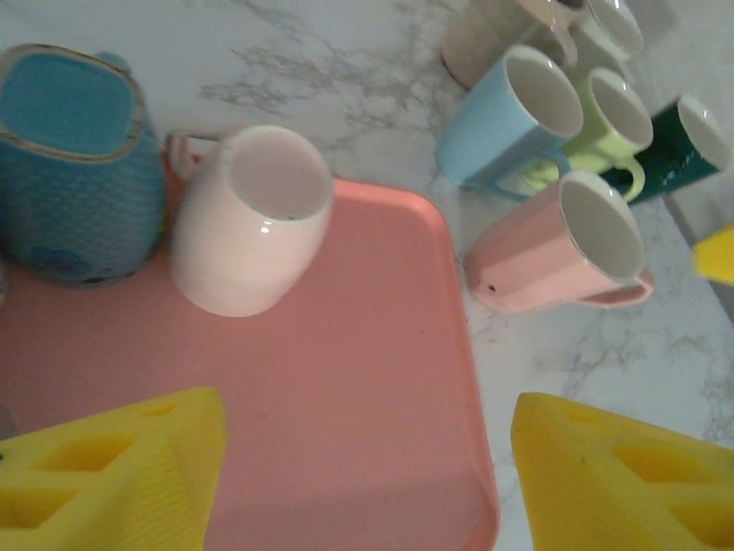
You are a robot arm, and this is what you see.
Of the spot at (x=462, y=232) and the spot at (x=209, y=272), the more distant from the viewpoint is the spot at (x=462, y=232).
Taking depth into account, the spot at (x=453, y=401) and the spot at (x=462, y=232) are 14.8cm apart.
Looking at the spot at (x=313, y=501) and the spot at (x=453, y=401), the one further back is the spot at (x=453, y=401).
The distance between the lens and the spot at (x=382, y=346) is 31.4cm.
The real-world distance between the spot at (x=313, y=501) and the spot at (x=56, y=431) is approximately 21.6cm.
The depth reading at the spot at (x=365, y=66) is 41.1cm.
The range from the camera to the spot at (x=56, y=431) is 7.1cm.
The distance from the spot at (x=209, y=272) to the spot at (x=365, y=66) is 27.7cm.
